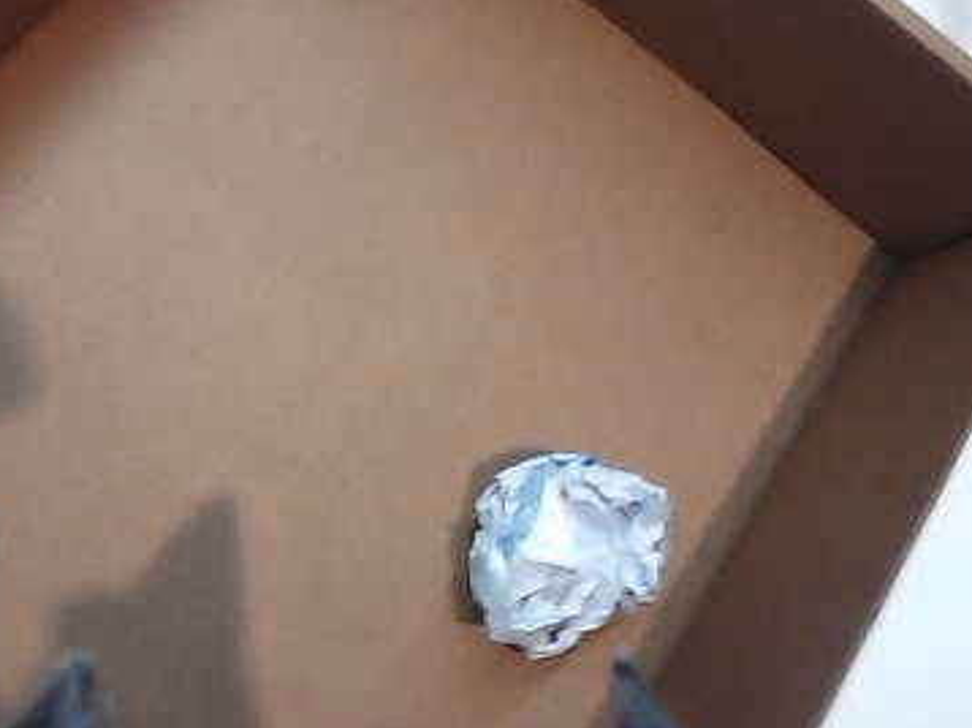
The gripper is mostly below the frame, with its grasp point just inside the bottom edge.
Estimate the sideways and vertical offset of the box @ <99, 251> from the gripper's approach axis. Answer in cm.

7cm to the left, 5cm down

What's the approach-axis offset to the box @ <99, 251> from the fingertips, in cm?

15cm

